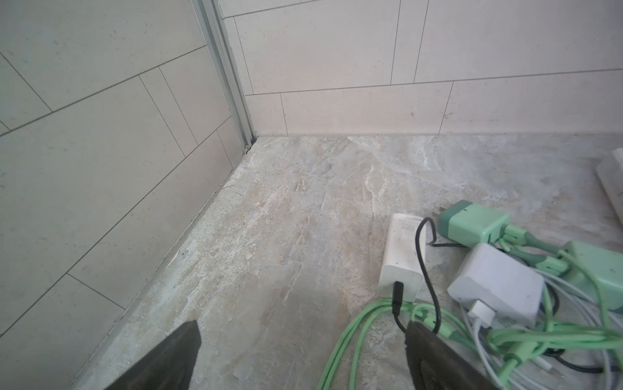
Query: How far does the TCP still need to travel forward to reach the level of the white charger at (401, 268) (cm)? Just the number.
Result: 7.0
Query: Is the white charger at (401, 268) leftwards compared to the claw? Write 1 for yes and 0 for no.
Result: 0
